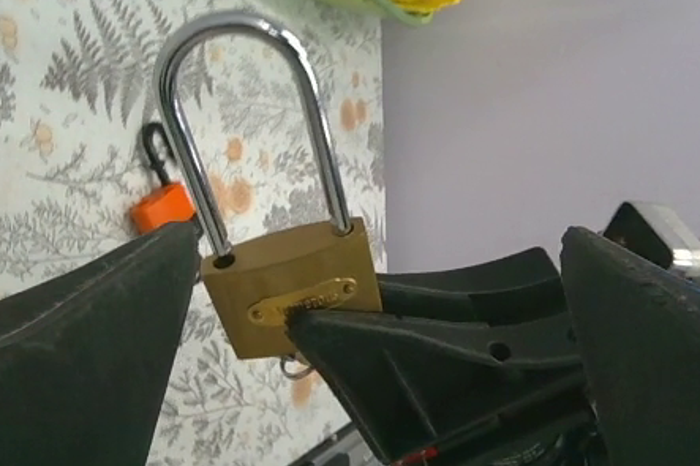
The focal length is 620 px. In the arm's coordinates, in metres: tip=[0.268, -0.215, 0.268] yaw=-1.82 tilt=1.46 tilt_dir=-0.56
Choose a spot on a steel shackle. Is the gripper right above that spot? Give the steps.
Steel shackle: pixel (196, 32)
Going straight down, the gripper lands: left of the picture
Gap right in the picture: about -0.020 m, ignoring height (the point only appears right of the landing spot because of the viewpoint)
Gap up in the picture: about 0.056 m
Picture right, in the arm's axes = (cos(yaw), sin(yaw)) = (cos(-1.82), sin(-1.82)) = (-0.247, -0.969)
Picture up, in the arm's axes = (-sin(yaw), cos(yaw)) = (0.969, -0.247)
Move = gap right * picture right + gap up * picture up = -0.020 * (-0.247, -0.969) + 0.056 * (0.969, -0.247) = (0.059, 0.006) m
New position = tip + move = (0.268, -0.215) + (0.059, 0.006) = (0.327, -0.209) m
Length of the move = sqrt(0.059^2 + 0.006^2) = 0.059 m
Lined up (within 0.02 m)? 0.059 >= 0.02, so no
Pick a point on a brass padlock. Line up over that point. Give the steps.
Brass padlock: pixel (316, 266)
Going straight down, the gripper lands: left of the picture
Gap right in the picture: about 0.049 m
Gap up in the picture: about 0.006 m
Picture right, in the arm's axes = (cos(yaw), sin(yaw)) = (cos(-1.82), sin(-1.82)) = (-0.247, -0.969)
Picture up, in the arm's axes = (-sin(yaw), cos(yaw)) = (0.969, -0.247)
Move = gap right * picture right + gap up * picture up = 0.049 * (-0.247, -0.969) + 0.006 * (0.969, -0.247) = (-0.006, -0.049) m
New position = tip + move = (0.268, -0.215) + (-0.006, -0.049) = (0.262, -0.264) m
Length of the move = sqrt((-0.006)^2 + (-0.049)^2) = 0.049 m
Lined up before the move (within 0.02 m)? 0.049 >= 0.02, so no
